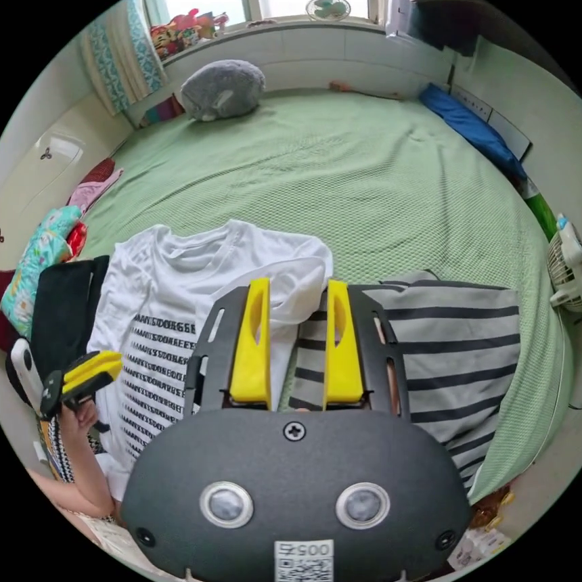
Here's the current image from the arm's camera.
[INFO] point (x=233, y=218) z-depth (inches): 13.8
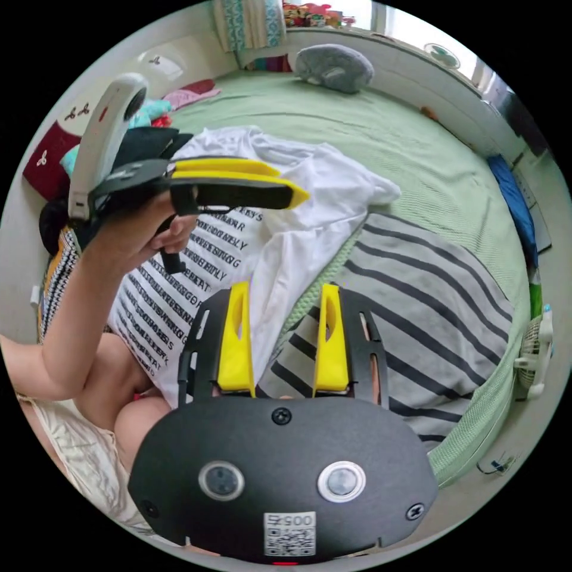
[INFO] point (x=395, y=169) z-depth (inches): 10.6
